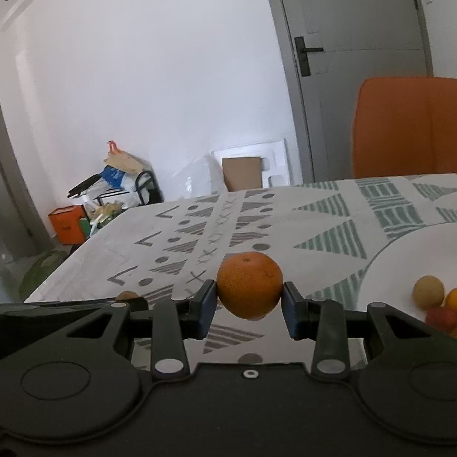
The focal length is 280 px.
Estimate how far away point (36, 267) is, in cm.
198.7
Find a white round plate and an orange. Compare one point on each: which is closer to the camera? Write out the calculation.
White round plate: at (447, 252), depth ≈ 19.8 cm
Orange: at (250, 279), depth ≈ 12.1 cm
Comparison: 12.1 < 19.8
Closer to the camera: orange
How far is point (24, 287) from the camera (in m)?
1.715
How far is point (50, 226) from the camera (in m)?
2.204
